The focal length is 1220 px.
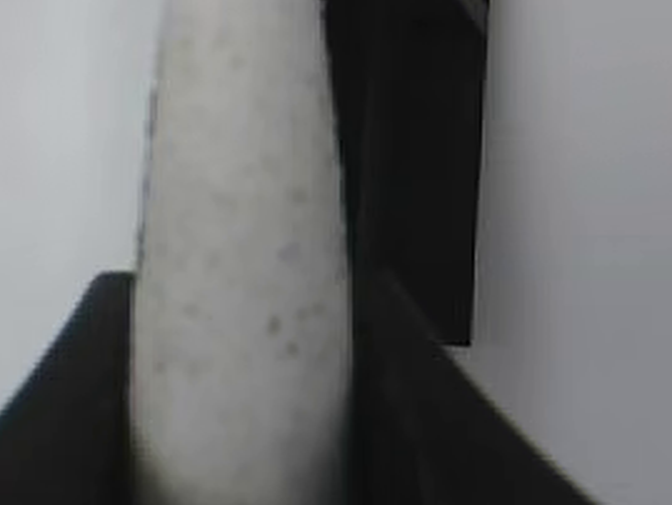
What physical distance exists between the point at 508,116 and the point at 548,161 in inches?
0.57

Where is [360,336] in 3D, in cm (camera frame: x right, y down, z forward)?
(0.2, 0.7, 10.3)

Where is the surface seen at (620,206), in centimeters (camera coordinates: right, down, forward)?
(6.9, -1.2, 30.4)

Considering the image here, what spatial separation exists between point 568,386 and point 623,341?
0.056 feet

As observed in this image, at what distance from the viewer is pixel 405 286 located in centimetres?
29.8

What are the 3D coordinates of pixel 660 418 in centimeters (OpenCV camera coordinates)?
(7.7, 3.9, 30.6)

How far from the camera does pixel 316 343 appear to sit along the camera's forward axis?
0.094 metres

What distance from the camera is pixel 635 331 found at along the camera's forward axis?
30.5 centimetres

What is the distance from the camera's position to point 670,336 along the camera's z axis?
305mm

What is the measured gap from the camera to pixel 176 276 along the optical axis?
0.309 ft

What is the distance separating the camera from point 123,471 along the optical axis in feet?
0.303

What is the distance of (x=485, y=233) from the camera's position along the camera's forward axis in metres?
0.303

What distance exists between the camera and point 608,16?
30.2 cm

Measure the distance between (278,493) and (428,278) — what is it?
0.211 metres

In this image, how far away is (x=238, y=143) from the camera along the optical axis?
10.0 centimetres
